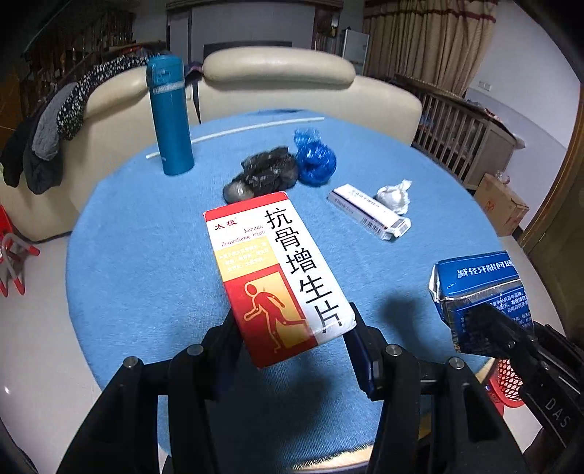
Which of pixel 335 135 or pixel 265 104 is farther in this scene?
pixel 265 104

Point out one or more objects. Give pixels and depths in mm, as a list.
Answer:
- blue crumpled wrapper (314, 156): 310 mm
- small white box (368, 211): 293 mm
- red-and-white medicine box (277, 277): 95 mm
- teal flask (169, 113): 275 mm
- blue round desk (146, 255): 232 mm
- black crumpled bag (268, 169): 280 mm

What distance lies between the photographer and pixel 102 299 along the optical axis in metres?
0.182

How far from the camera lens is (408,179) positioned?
1.365ft

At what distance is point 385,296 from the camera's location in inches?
8.74

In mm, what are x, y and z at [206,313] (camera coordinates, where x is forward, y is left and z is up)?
(194, 80, -59)

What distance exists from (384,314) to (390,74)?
3.984 meters

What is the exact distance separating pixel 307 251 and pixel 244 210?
0.127 ft

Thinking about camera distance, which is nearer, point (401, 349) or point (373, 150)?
point (401, 349)

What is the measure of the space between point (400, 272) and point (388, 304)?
2.00 inches

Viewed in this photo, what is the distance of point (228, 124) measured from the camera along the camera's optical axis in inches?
21.93

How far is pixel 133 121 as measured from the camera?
547 millimetres

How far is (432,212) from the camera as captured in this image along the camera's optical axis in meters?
0.342

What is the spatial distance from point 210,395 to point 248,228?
0.245ft

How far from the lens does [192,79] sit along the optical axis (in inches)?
20.64

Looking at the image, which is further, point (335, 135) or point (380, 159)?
point (335, 135)

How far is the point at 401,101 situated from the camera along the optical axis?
66.1cm

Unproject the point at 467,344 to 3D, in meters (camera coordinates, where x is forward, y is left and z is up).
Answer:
(0.110, -0.123, -0.065)
